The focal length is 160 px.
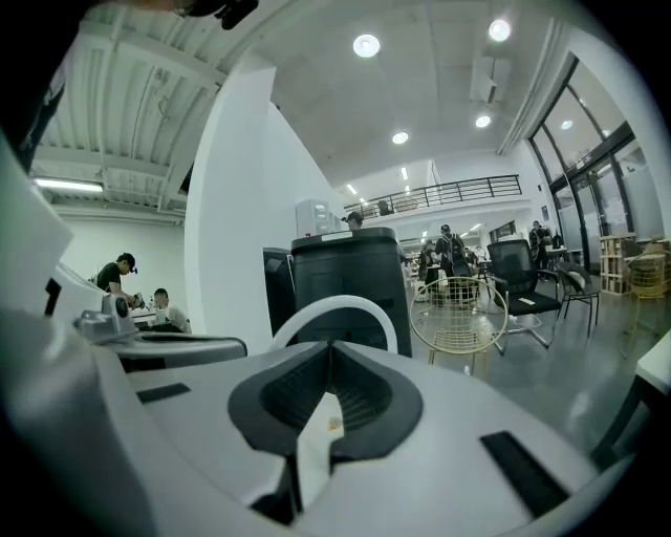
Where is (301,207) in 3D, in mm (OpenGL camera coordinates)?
(-480, 857, -2210)

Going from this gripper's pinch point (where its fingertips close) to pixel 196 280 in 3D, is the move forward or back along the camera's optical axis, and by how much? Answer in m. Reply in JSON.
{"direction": "forward", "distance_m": 0.262}

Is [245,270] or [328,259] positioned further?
[328,259]

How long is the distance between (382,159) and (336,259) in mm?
6124

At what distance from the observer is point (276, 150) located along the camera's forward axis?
1920 millimetres

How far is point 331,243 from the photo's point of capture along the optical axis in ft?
2.209

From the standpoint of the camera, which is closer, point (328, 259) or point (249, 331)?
point (249, 331)

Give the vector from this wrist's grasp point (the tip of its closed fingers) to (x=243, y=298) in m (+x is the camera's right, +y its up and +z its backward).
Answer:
(-0.296, -0.057, -0.377)

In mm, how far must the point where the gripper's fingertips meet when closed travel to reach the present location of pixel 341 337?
628

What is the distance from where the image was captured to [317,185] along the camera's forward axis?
2.868m

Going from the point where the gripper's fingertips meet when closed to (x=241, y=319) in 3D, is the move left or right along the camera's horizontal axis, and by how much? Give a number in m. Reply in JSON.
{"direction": "left", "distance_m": 0.298}

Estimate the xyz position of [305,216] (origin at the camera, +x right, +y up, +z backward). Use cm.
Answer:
(-40.7, 69.8, -217.3)

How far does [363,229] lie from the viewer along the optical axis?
627mm

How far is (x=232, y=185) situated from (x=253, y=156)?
0.192 m

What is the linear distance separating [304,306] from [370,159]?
6244 millimetres

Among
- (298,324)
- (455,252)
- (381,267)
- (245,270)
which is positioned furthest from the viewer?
(455,252)

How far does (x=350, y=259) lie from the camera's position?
2.215 feet

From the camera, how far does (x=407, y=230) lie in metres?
5.447

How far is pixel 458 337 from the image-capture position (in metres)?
0.745

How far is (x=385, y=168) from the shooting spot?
5247 millimetres

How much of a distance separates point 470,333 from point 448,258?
8.216 ft

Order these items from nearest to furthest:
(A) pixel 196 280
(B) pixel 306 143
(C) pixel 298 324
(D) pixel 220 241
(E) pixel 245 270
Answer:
(C) pixel 298 324 → (A) pixel 196 280 → (D) pixel 220 241 → (E) pixel 245 270 → (B) pixel 306 143

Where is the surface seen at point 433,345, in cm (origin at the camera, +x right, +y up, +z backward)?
(46.7, -37.6, -62.9)

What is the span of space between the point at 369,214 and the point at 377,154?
2.240m

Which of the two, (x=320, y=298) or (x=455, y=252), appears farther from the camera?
(x=455, y=252)

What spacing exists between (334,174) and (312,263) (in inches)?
243.34

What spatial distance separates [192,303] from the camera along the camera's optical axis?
14.66 inches
